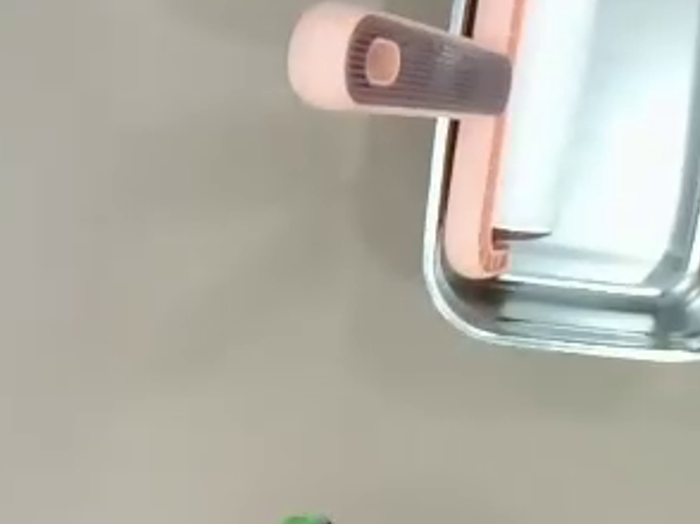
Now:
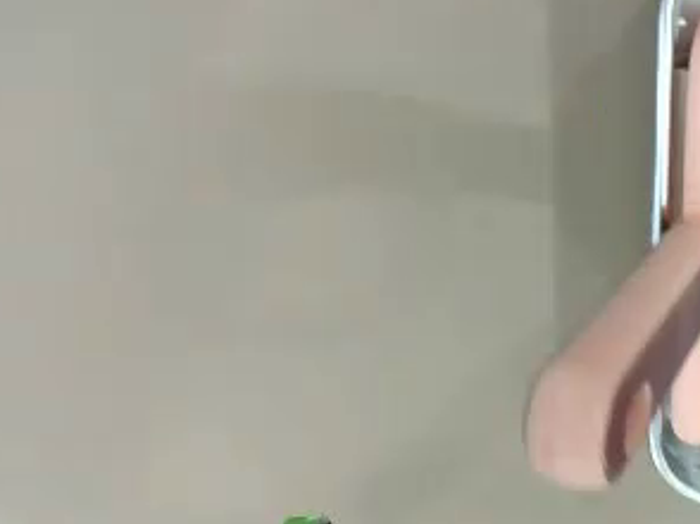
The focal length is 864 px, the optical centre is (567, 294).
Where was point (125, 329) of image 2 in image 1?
out of view
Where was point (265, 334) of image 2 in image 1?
[105, 166]
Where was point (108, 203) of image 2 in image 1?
[1, 30]
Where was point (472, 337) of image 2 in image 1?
[285, 190]
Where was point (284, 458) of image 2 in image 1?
[98, 294]
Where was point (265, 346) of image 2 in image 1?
[103, 177]
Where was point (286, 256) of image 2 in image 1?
[139, 94]
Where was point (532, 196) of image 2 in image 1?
hidden
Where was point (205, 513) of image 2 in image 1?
[17, 347]
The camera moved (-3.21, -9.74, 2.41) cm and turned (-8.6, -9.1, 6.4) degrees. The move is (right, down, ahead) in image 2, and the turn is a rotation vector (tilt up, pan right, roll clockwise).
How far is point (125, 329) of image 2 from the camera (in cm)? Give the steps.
In image 1: out of view, so can't triangulate
Depth ≈ 30.6 cm
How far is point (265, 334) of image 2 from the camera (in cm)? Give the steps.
In image 1: (105, 166)
Lens distortion: too large to triangulate
Depth ≈ 30.9 cm
